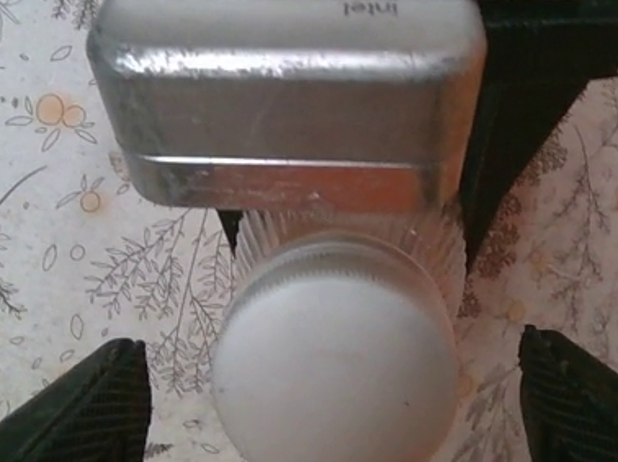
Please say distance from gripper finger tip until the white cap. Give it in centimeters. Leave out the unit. 0.2
